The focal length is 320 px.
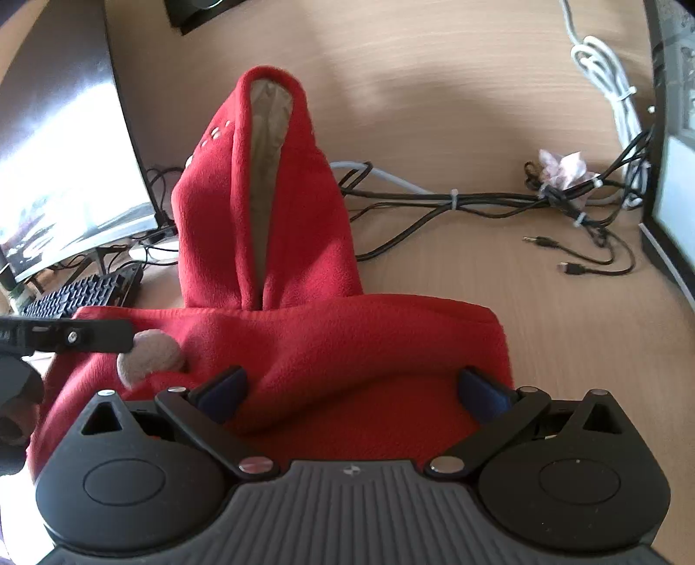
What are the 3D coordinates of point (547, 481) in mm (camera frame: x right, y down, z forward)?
(37, 35, 46)

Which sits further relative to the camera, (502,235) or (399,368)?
(502,235)

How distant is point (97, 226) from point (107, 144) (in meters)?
0.132

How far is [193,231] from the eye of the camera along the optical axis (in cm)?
20.2

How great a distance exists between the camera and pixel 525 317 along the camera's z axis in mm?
213

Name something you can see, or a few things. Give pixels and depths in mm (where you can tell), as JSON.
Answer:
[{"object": "crumpled paper", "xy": [562, 167], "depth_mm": 258}, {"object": "pompom", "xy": [150, 354], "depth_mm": 148}, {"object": "monitor", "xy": [65, 174]}]

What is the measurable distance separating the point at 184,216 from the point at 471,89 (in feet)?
0.922

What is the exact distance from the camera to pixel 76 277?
1.620ft

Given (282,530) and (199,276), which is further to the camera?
(199,276)

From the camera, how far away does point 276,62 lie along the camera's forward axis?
27.4cm

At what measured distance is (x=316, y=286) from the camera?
20.8cm

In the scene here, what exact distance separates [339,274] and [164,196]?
37.2cm

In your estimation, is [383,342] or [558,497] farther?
[383,342]

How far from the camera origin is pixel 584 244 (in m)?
0.242

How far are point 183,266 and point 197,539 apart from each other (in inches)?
8.38

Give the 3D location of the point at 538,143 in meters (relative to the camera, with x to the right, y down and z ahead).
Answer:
(0.191, -0.161, 0.268)

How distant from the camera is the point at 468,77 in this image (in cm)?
24.6

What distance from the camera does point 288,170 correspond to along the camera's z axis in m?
0.223
